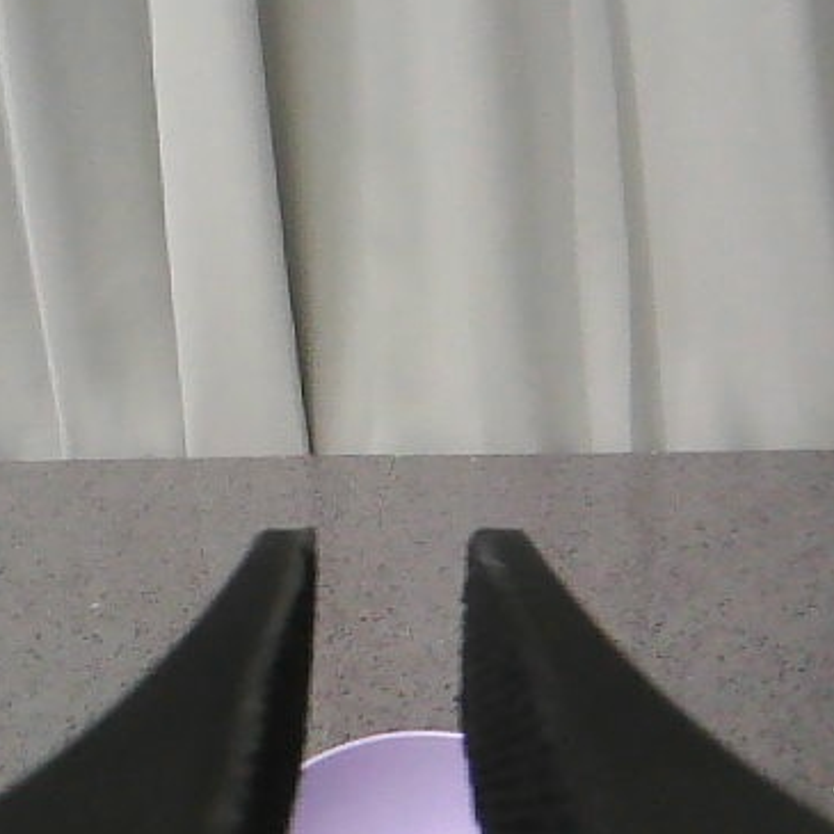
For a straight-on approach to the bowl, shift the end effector 1 mm left and 261 mm down.
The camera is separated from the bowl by 437 mm.
